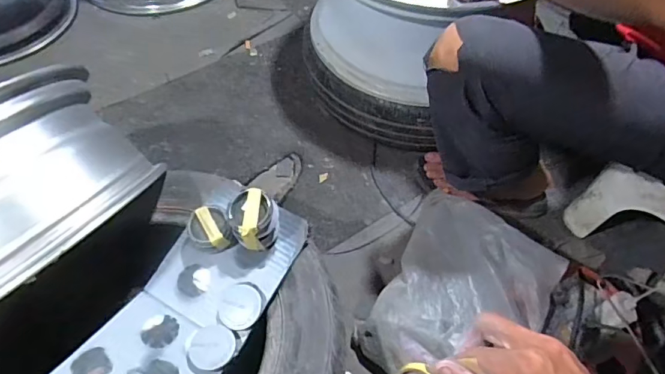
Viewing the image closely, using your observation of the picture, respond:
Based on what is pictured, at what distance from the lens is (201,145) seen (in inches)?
39.83

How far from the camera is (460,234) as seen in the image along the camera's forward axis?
759 mm

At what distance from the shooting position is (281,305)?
64.0 cm

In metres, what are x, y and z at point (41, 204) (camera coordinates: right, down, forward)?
(-0.352, 0.021, 0.574)

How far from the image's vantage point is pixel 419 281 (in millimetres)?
731

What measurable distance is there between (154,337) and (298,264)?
0.211 m

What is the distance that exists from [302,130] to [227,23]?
42.1 cm

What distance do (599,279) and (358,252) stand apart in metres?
0.389

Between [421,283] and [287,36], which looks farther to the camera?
[287,36]

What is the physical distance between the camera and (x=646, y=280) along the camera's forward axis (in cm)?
80.0

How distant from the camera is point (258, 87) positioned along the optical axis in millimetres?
1115

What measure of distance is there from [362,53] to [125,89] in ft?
1.892

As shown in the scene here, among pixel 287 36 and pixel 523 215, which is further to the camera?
pixel 287 36

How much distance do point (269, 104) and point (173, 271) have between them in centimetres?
52.1

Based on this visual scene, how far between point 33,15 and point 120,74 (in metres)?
0.374

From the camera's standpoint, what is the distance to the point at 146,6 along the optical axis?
1386mm

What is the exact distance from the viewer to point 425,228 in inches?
31.19

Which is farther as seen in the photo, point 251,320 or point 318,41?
point 318,41

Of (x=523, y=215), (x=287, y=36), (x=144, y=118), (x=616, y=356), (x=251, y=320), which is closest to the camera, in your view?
(x=251, y=320)

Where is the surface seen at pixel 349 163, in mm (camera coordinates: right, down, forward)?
(34, -48, 990)

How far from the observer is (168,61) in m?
1.164

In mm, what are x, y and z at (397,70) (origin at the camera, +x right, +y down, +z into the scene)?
(118, -214, 872)

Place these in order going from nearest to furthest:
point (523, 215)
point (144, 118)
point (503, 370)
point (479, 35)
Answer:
point (503, 370) → point (479, 35) → point (523, 215) → point (144, 118)
